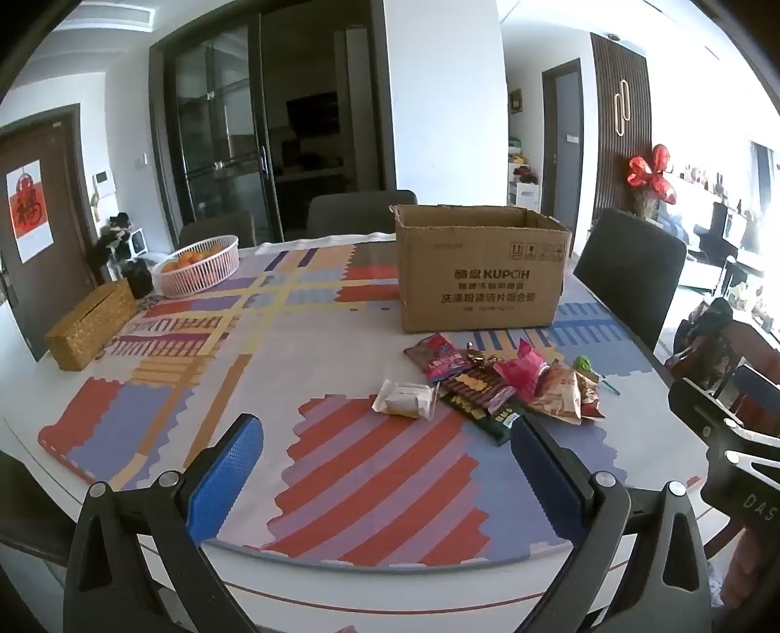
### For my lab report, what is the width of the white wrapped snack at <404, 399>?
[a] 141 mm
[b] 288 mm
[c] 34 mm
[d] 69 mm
[c]

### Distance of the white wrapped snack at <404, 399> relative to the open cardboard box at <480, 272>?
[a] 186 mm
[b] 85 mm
[a]

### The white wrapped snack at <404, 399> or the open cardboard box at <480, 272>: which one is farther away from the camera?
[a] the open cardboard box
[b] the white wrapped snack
[a]

